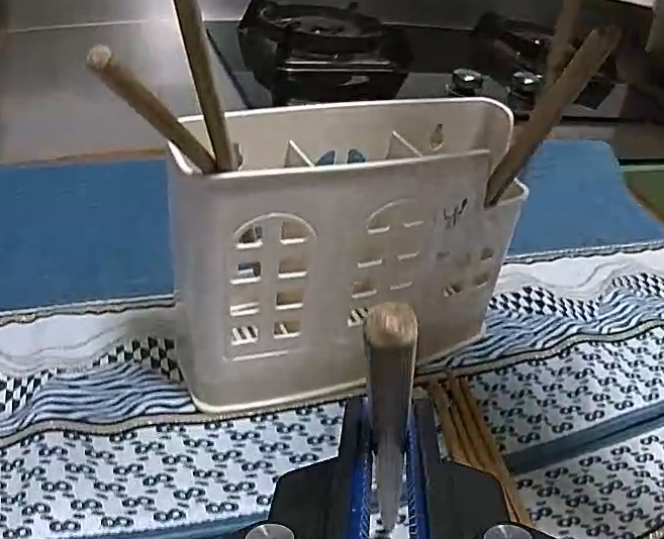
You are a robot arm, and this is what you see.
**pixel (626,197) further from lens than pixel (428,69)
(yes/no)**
No

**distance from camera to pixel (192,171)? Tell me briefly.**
It's about 24.5 centimeters away.

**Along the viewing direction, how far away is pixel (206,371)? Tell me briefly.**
Estimated at 31.2 centimeters.

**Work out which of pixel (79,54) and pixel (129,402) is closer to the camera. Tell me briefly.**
The nearer one is pixel (129,402).

